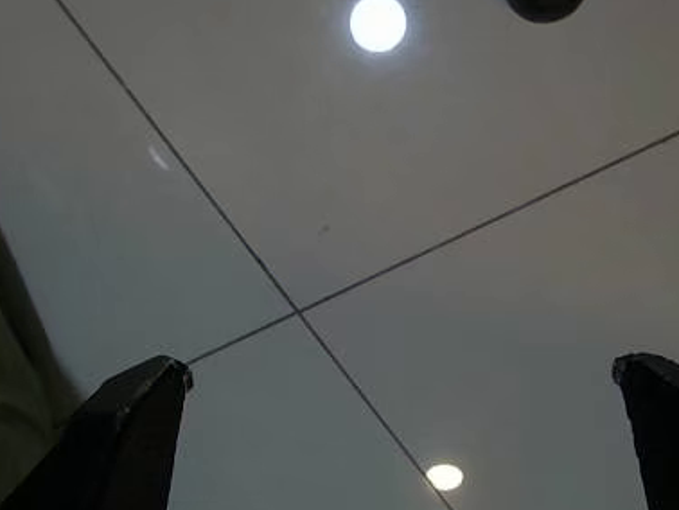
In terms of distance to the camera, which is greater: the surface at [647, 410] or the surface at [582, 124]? surface at [582, 124]
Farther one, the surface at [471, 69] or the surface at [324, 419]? surface at [324, 419]
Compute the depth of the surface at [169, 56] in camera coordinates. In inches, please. 23.3
